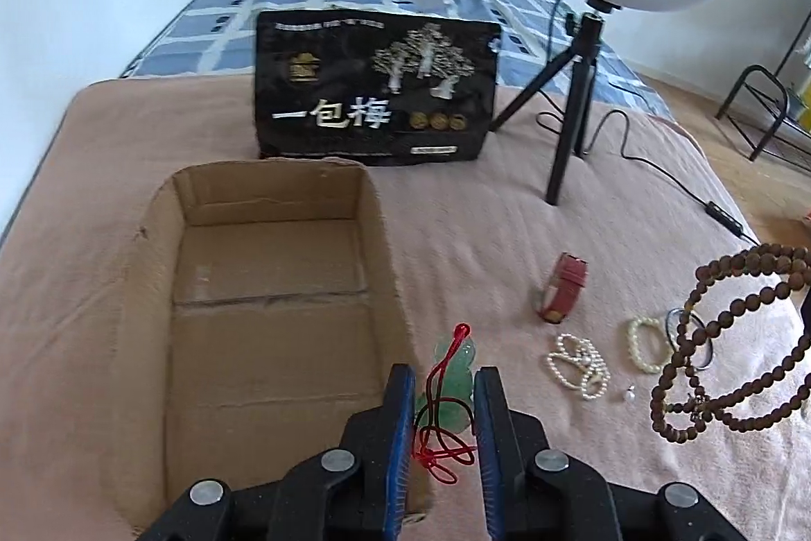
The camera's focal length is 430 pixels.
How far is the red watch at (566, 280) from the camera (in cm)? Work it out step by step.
Actual size ≈ 5.8 cm
Edges: (546, 322), (578, 258)
Size in pixels = √((578 − 546)² + (322 − 258)²) = 72 px
Distance from the camera = focal length × actual size / size in pixels = 430 × 5.8 / 72 = 34.6 cm
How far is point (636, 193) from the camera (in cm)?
50.3
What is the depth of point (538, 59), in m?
0.73
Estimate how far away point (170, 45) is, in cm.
54.8
